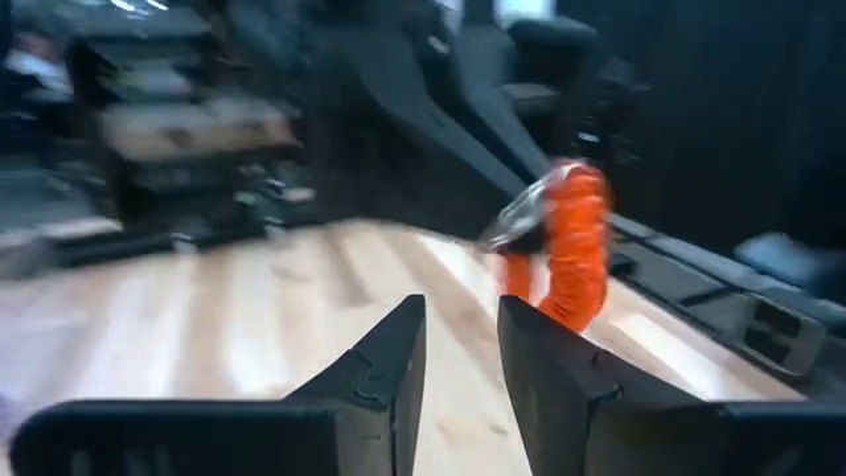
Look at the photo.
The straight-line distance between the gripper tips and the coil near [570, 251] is 3.1 centimetres.
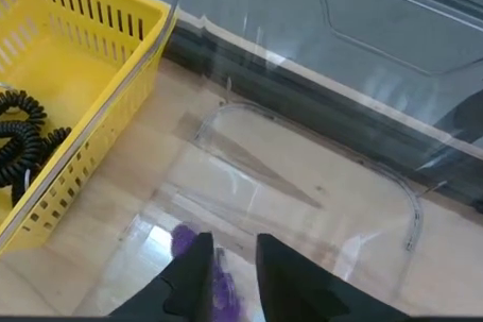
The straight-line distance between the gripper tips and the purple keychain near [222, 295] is 8.0 centimetres.
